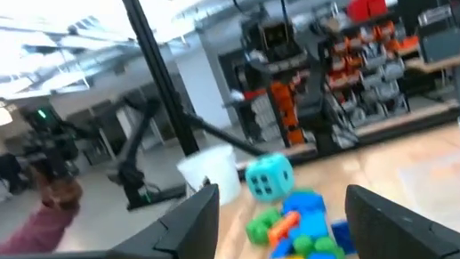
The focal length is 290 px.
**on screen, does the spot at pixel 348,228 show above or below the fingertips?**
below

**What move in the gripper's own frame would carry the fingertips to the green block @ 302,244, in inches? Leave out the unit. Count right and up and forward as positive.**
(+1.9, -7.9, +8.6)

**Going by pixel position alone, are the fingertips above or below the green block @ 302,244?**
above

